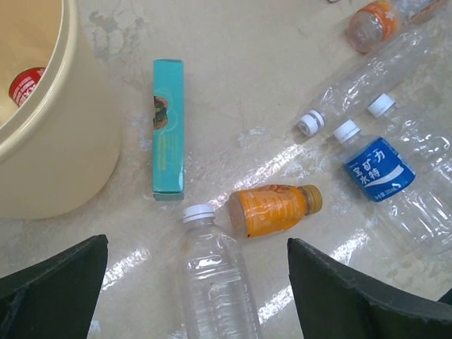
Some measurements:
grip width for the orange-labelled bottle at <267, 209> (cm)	5.9
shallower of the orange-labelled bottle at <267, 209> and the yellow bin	yellow bin
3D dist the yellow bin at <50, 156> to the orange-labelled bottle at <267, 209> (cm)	24.0
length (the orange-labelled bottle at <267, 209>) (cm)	12.4
